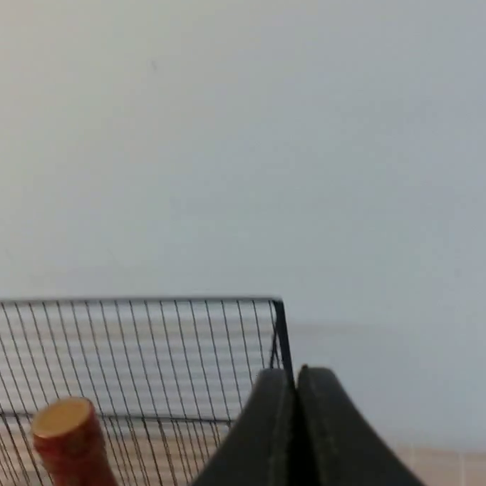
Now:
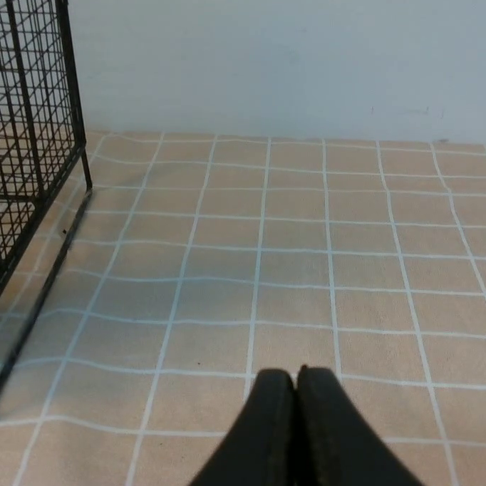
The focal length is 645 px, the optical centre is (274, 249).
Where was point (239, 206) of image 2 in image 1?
out of view
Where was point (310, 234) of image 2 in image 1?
out of view
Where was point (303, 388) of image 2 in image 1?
on the gripper
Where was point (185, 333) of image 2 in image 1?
out of view
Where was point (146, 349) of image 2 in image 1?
out of view
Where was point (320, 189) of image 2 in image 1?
out of view
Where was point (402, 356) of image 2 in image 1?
out of view
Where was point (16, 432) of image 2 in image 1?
out of view
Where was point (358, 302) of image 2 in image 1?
out of view
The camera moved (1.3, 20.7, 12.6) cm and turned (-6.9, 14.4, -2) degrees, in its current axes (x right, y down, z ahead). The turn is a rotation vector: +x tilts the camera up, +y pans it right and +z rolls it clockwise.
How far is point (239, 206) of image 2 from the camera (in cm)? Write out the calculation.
Same point in image 1: out of view, so can't triangulate
Estimated depth ≈ 50.1 cm
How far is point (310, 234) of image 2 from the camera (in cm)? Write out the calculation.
Same point in image 1: out of view, so can't triangulate
Estimated depth ≈ 47.1 cm
